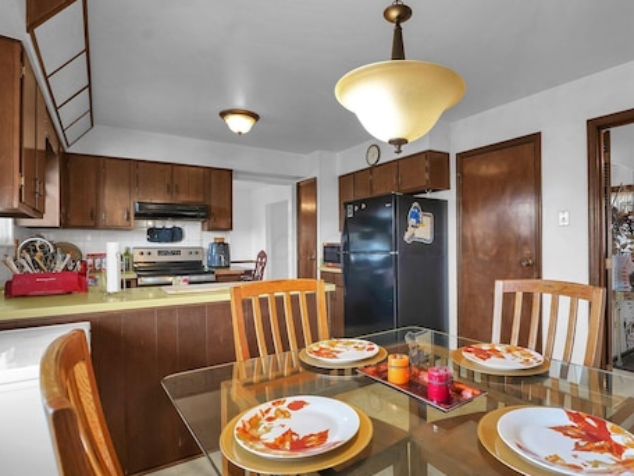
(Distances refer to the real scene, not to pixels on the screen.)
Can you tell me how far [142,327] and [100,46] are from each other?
1.76 m

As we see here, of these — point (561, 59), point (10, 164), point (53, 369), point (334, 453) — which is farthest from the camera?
point (561, 59)

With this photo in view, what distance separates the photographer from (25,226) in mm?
3861

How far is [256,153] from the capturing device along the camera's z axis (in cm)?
500

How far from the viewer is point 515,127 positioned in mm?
3125

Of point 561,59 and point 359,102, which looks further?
point 561,59

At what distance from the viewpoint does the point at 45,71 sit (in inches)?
94.1

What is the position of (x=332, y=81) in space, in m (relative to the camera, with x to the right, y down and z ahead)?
(0.13, -1.16, 2.95)

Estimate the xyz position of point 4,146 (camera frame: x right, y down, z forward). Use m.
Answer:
(-1.31, -0.39, 1.85)

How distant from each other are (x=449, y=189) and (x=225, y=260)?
2.93 meters

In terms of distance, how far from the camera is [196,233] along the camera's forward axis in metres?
5.06

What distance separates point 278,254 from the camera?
7236mm

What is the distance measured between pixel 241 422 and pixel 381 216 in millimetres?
2967

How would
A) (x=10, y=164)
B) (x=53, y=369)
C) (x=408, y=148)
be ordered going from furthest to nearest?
1. (x=408, y=148)
2. (x=10, y=164)
3. (x=53, y=369)

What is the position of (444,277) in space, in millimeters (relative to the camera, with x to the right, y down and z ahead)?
(1251, 388, 3728)

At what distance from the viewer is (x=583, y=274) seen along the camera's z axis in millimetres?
2595

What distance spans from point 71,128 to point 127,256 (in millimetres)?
1488

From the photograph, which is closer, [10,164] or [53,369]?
[53,369]

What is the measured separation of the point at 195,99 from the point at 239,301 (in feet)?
7.74

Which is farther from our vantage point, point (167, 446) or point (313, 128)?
point (313, 128)

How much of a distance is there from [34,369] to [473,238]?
3.14 metres

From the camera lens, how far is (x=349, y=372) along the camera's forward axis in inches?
52.4

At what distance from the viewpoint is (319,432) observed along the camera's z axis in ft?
2.85
